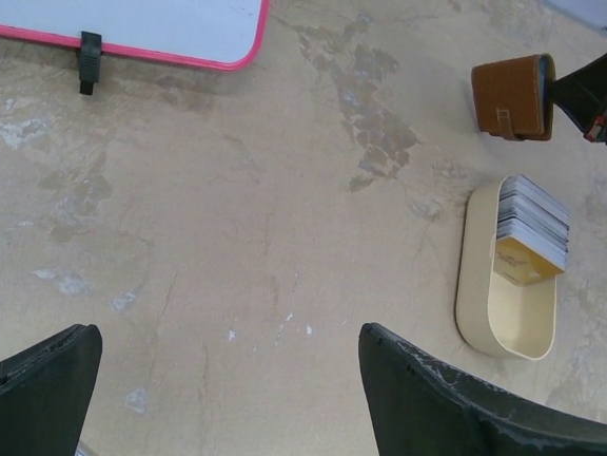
Tell me the width of the small brown leather card holder at (509, 83) in the real world. Give it in inches. 2.9 inches
